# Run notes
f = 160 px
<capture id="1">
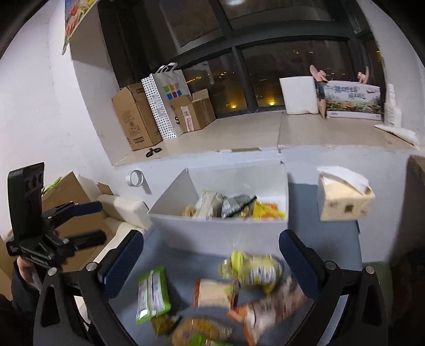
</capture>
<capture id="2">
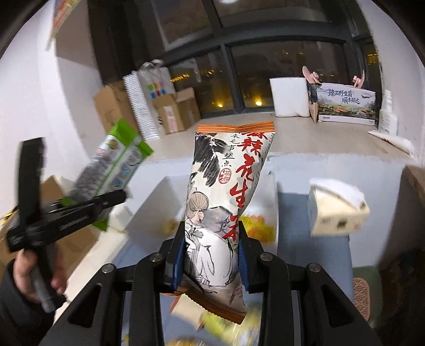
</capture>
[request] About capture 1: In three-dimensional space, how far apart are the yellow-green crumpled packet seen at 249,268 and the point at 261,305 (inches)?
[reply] 2.5
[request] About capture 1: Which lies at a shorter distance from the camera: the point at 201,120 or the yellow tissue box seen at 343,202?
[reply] yellow tissue box seen at 343,202
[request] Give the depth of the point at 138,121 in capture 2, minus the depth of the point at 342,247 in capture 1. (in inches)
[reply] 21.3
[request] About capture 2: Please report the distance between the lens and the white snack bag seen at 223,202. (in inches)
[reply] 3.4
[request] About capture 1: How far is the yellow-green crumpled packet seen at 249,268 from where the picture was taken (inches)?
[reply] 8.8
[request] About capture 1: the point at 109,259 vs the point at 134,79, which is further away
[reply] point at 134,79
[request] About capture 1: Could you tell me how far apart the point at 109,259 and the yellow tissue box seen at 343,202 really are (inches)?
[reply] 14.7
